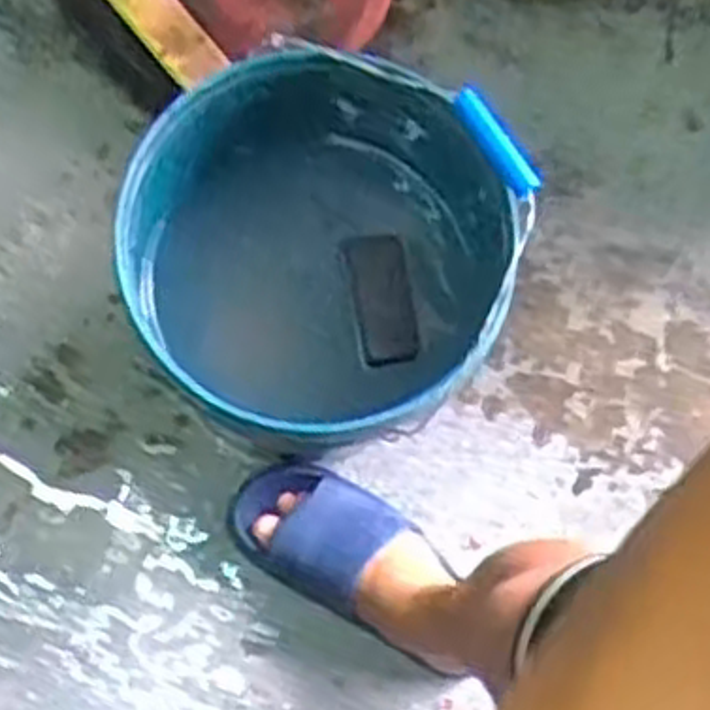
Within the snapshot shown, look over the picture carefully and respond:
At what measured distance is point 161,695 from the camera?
119.1 cm

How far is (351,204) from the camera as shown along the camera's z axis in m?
1.170

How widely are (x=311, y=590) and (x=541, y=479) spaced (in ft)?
0.833

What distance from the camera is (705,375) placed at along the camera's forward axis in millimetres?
1302

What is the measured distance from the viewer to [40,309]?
4.228 feet

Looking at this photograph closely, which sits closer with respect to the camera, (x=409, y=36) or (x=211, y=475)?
(x=211, y=475)

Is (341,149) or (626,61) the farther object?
(626,61)

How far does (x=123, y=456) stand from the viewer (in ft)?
4.105

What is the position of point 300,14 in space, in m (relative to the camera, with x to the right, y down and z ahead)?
(-0.057, -0.355, 1.331)

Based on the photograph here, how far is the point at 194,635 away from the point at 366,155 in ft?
1.573

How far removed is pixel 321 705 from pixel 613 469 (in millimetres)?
371

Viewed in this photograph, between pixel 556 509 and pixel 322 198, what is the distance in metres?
0.386

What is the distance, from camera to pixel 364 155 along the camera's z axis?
3.634 feet

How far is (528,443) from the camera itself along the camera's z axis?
126.1 cm

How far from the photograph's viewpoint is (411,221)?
3.792 ft

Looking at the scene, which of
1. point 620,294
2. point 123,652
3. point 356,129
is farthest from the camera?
point 620,294

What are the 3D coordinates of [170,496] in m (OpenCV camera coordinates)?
(-0.181, 0.138, 1.229)

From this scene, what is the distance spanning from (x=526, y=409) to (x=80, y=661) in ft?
1.654

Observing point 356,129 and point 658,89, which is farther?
point 658,89

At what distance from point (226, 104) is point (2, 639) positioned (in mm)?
554

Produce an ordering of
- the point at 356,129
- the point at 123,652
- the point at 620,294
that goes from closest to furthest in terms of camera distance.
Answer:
the point at 356,129, the point at 123,652, the point at 620,294

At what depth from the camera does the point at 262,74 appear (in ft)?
3.445

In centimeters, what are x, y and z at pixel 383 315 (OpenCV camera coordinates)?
(2.5, -3.5, 111.6)
